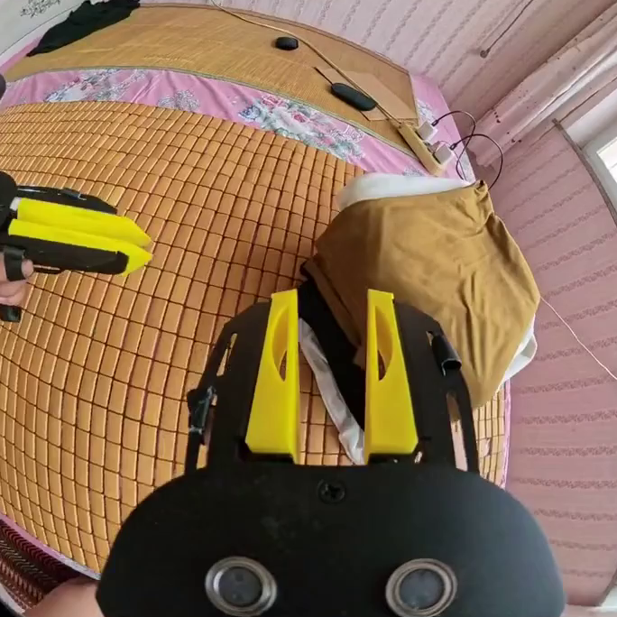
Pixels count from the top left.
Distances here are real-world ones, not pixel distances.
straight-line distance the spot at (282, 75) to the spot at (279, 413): 77.5 cm.
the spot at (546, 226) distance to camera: 81.1 cm.
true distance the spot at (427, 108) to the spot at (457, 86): 62.6 cm.
